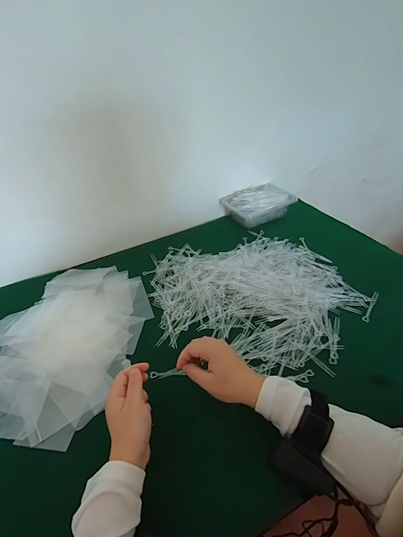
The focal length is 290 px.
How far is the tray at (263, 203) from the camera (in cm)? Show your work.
Edges: (233, 218), (293, 195)
Real size ≈ 18.5 cm
Size in pixels = √((293 − 233)² + (218 − 195)²) = 64 px
Distance = focal length × real size ÷ size in pixels = 290 × 18.5 ÷ 64 = 83.8 cm
